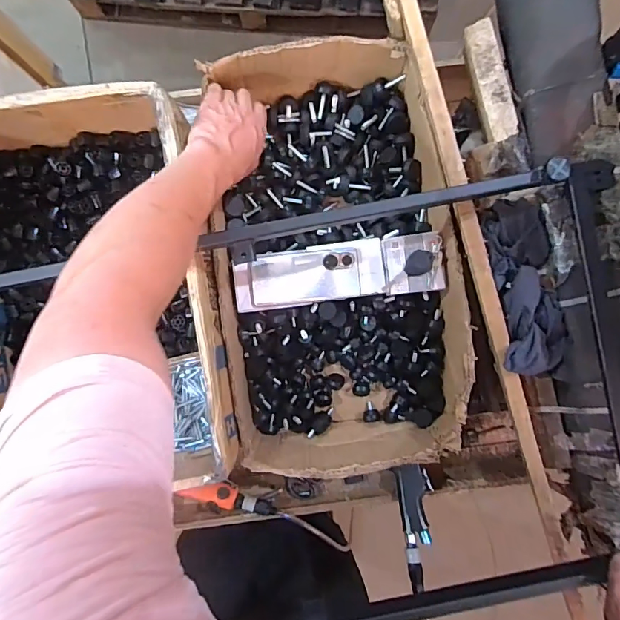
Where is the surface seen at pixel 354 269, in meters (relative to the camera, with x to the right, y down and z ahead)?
(0.066, -0.060, 0.652)

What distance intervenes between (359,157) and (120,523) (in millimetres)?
626

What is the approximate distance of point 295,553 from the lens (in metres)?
0.783

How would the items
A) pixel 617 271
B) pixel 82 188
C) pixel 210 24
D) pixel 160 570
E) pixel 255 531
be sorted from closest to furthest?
pixel 160 570, pixel 617 271, pixel 82 188, pixel 255 531, pixel 210 24

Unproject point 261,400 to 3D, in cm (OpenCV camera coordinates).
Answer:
(-7.8, 14.4, 70.5)

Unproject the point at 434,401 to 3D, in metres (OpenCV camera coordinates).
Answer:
(0.195, 0.143, 0.688)

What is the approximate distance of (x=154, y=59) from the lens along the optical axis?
55.51 inches

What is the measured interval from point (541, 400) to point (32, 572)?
0.592 metres

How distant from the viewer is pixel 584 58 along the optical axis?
54.7 cm

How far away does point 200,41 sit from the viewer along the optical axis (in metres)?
1.397

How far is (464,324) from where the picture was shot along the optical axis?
1.967ft

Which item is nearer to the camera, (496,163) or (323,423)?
(496,163)

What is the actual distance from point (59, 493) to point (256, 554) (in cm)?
60.8

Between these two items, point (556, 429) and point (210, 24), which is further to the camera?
point (210, 24)

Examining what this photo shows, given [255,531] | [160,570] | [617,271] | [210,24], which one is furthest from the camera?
[210,24]

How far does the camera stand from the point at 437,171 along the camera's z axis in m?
0.603

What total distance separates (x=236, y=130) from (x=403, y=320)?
367 mm

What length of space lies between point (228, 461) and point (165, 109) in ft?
1.493

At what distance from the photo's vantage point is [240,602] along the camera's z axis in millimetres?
693

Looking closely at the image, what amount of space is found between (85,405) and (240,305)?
40.5cm

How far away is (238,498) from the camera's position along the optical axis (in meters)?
0.736

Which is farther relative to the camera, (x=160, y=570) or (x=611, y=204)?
(x=611, y=204)

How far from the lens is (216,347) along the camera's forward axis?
0.576m
